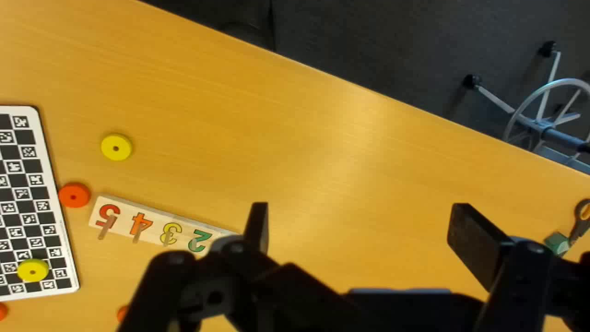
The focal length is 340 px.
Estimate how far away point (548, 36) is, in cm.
153.5
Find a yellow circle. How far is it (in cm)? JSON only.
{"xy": [116, 146], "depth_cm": 46.1}
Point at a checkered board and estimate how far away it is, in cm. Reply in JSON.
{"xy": [28, 198], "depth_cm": 45.9}
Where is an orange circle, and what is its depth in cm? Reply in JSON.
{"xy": [74, 195], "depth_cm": 47.1}
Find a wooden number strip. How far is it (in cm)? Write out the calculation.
Position in the image: (155, 227)
Edges: (91, 214), (216, 238)
Apparent size = sqrt((216 - 91)^2 + (238 - 214)^2) = 127 px
Physical size ≈ 18.3 cm
Distance from the camera = focal length * physical size / apparent size = 340 * 18.3 / 127 = 49.0 cm
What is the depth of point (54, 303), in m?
0.550
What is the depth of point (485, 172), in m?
0.604
